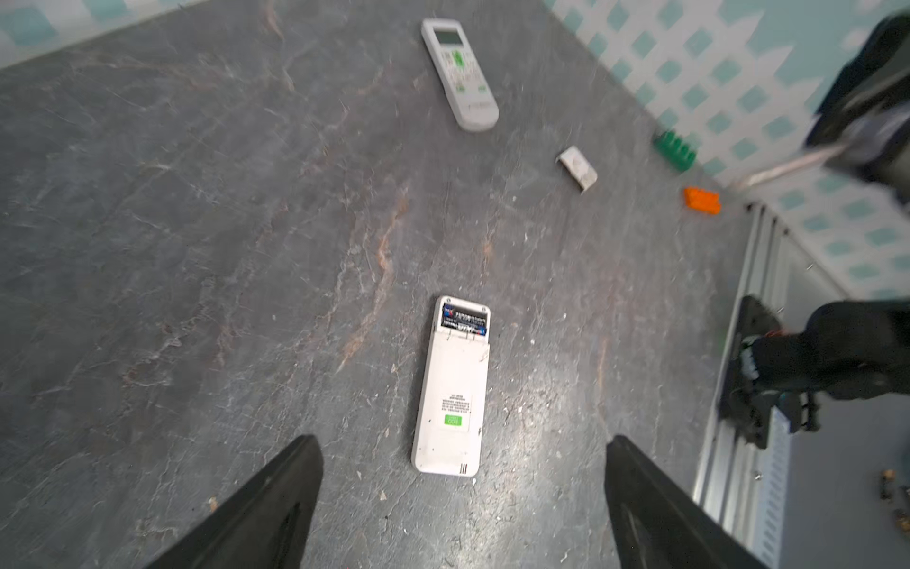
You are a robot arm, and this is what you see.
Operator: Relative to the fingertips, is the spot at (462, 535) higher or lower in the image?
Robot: Lower.
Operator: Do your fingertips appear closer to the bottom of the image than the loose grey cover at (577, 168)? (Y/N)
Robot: Y.
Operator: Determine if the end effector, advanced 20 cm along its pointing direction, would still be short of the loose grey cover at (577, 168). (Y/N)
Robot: Y.
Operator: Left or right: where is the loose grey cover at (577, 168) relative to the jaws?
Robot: right
